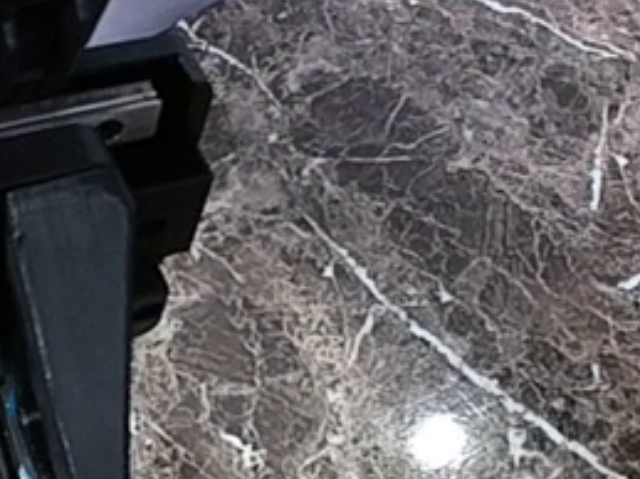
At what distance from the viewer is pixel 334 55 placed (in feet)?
2.000

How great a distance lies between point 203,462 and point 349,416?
8.1 centimetres

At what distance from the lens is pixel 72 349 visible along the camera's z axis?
117mm

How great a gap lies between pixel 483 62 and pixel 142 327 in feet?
1.442

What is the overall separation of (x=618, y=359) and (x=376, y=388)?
0.416 feet

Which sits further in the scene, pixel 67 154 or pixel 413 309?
pixel 413 309

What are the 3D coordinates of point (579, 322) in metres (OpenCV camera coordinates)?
(0.137, 0.043, 0.431)

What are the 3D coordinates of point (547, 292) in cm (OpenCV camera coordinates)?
(12.3, 2.8, 44.7)

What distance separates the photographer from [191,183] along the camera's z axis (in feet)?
0.503

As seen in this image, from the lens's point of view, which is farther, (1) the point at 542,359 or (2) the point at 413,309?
(2) the point at 413,309

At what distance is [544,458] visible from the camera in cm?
39.1

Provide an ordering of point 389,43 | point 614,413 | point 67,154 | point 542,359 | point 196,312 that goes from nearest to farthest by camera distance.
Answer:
point 67,154 < point 614,413 < point 542,359 < point 196,312 < point 389,43

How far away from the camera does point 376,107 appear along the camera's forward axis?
567mm

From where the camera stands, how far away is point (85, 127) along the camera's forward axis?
0.130 m

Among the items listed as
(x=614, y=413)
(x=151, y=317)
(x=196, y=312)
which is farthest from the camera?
(x=196, y=312)

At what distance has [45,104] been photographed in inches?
5.16

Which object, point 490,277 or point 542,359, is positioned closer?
point 542,359

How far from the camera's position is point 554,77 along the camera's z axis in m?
0.543

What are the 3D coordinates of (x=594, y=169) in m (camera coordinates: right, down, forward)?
(0.164, -0.041, 0.489)

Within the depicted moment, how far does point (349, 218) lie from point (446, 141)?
0.267ft

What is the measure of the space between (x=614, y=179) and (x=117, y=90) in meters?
0.399

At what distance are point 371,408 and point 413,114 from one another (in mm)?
211

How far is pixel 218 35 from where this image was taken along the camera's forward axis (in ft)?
2.178
